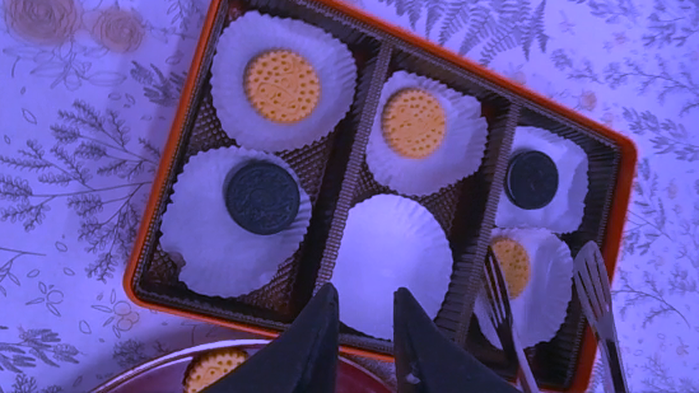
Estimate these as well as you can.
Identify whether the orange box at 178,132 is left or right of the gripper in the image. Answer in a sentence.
To bring the tool in line with the orange box at 178,132, nudge it left.
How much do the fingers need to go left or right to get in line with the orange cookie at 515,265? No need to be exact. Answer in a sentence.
The side offset from the fingertips to the orange cookie at 515,265 works out to 4 inches right.
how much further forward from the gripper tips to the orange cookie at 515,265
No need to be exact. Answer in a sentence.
For the fingertips to be even with the orange cookie at 515,265, the arm must advance 7 inches.
